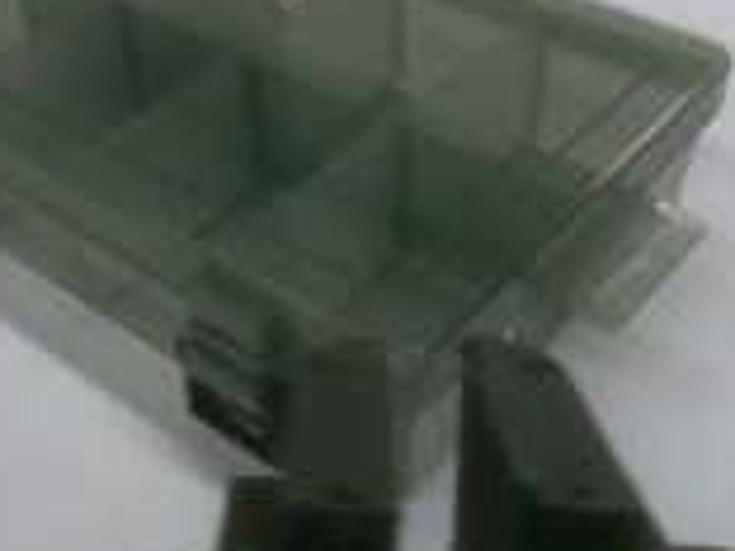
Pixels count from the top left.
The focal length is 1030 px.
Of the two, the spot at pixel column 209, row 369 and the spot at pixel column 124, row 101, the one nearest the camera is the spot at pixel column 209, row 369.
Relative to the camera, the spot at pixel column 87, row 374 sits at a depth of 0.24 metres.
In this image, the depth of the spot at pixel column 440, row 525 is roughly 0.21 metres.
